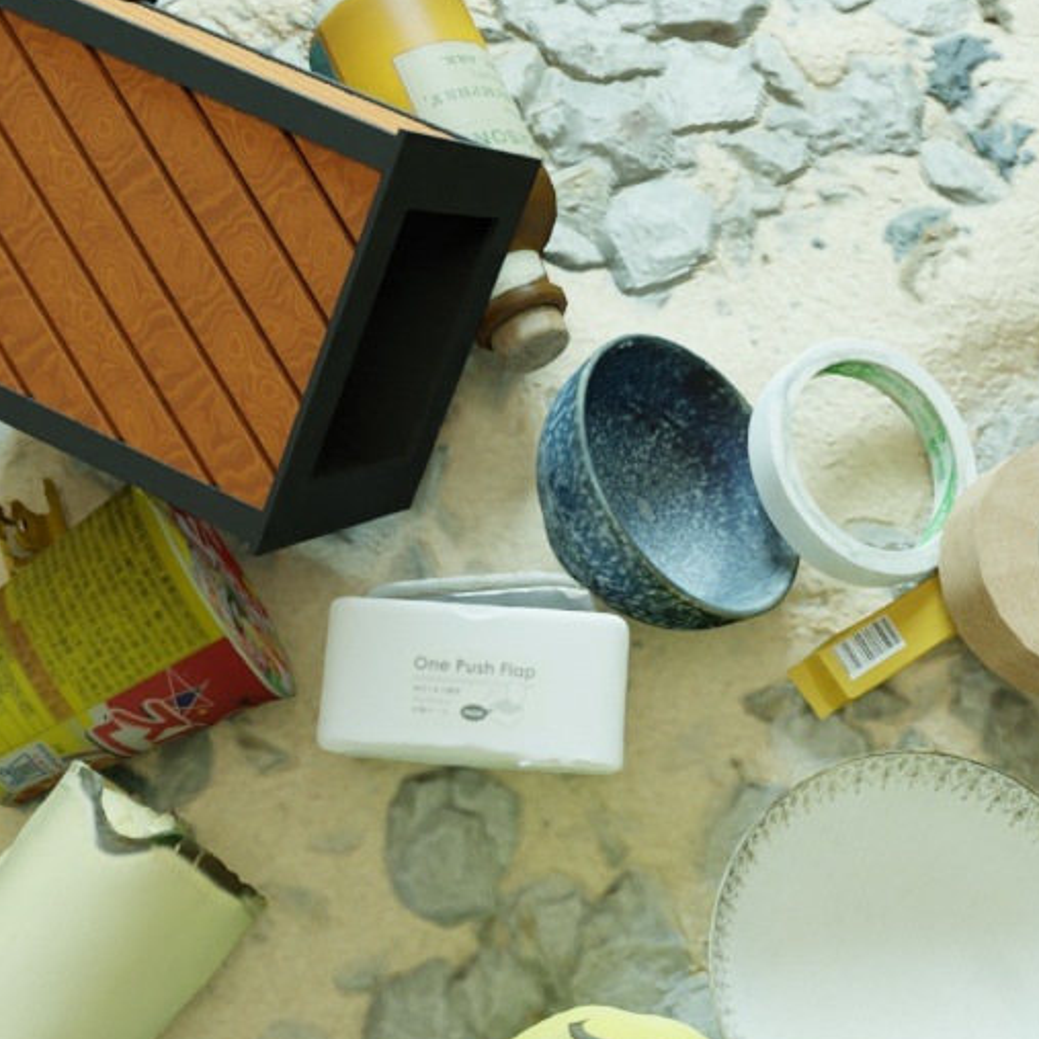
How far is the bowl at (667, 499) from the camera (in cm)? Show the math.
Edges: (667, 338), (667, 628)
Actual size ≈ 10.8 cm
Size in pixels = 628 - 338 = 290 px
Focal length ≈ 1880 px
Distance from the camera = focal length * actual size / size in pixels = 1880 * 10.8 / 290 = 70.0 cm
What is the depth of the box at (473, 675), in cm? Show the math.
Edges: (322, 661), (628, 677)
Actual size ≈ 11.0 cm
Size in pixels = sqrt((628 - 322)^2 + (677 - 661)^2) = 306 px
Distance from the camera = focal length * actual size / size in pixels = 1880 * 11.0 / 306 = 67.6 cm
